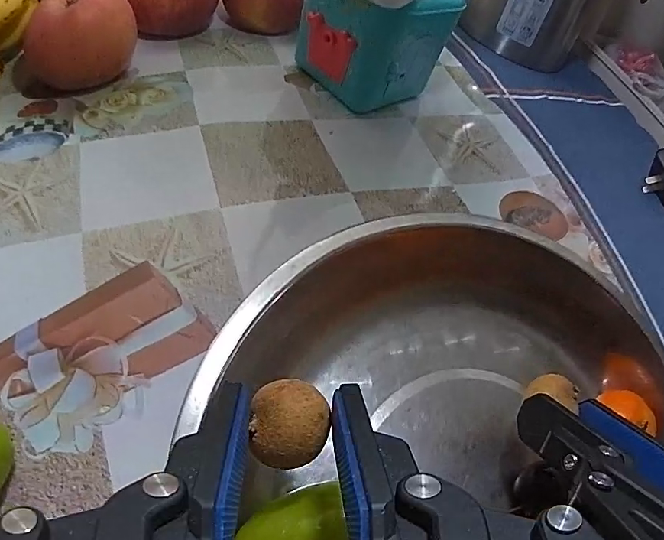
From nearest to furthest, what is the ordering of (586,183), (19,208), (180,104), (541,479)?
(541,479)
(19,208)
(180,104)
(586,183)

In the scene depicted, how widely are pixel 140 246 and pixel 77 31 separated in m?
0.136

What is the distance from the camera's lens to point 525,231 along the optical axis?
209mm

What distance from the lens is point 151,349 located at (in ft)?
0.570

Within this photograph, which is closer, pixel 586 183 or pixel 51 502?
pixel 51 502

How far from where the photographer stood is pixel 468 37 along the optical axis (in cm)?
39.7

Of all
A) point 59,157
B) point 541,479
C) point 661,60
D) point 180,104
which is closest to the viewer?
point 541,479

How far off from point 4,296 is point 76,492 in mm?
91

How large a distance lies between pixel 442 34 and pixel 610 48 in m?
0.399

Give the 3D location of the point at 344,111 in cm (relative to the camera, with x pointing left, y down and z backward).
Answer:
(-0.9, -9.9, -28.1)

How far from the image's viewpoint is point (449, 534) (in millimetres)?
68

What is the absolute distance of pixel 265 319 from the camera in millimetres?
160

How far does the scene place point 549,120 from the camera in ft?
1.114

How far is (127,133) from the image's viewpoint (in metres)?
0.231

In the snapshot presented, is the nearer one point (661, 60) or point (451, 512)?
point (451, 512)

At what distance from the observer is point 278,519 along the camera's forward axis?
4.95 inches

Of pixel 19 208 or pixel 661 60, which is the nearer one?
pixel 19 208

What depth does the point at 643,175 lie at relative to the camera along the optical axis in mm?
342

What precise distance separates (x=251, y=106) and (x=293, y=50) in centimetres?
8.2

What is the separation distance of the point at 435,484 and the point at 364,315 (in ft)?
0.385

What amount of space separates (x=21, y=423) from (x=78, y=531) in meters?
0.107

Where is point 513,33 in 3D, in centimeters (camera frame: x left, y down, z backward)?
(-17.1, -21.6, -37.1)

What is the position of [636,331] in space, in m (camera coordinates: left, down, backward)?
(-0.153, 0.030, -0.198)
